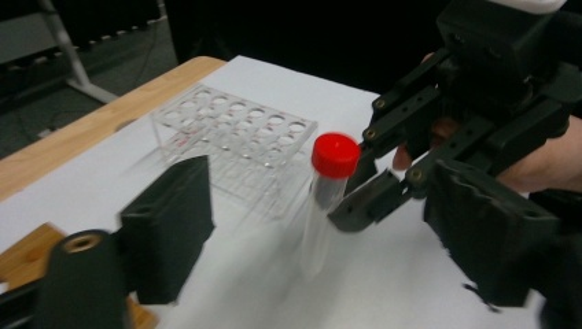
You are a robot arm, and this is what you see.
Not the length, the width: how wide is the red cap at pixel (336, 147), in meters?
0.020 m
